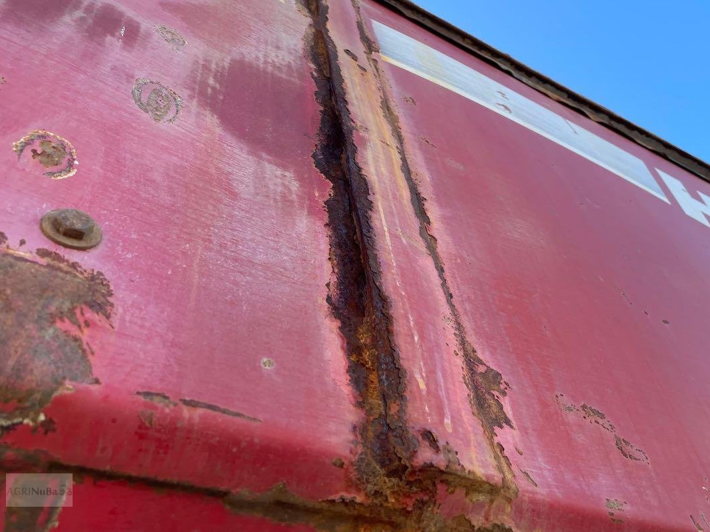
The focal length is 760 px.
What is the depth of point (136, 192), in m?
0.485
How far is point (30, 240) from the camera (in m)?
0.412
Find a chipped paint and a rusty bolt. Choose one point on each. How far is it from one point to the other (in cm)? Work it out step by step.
Chipped paint: at (46, 154), depth ≈ 46.5 cm
Rusty bolt: at (71, 228), depth ≈ 42.5 cm
Gap in the image plane ≈ 5.5 cm
Depth gap = 46.5 - 42.5 = 4.0 cm
Distance = √(gap in the image plane² + depth gap²) = √(5.5² + 4.0²) = 6.8 cm
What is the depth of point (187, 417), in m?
0.387
